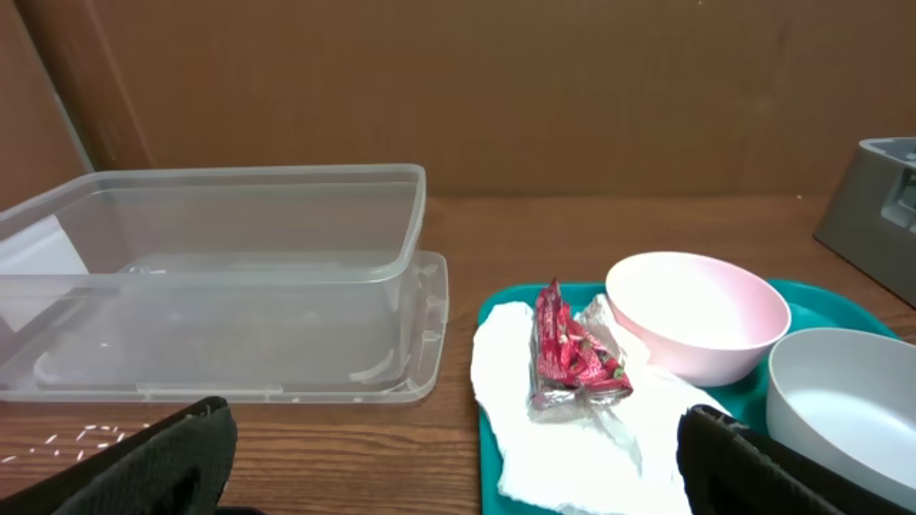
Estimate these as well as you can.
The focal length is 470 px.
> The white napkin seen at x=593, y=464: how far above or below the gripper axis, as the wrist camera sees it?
14.2 centimetres down.
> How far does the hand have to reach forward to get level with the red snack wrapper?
16.8 centimetres.
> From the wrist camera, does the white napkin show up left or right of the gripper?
Right.
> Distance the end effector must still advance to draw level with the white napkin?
10.9 centimetres.
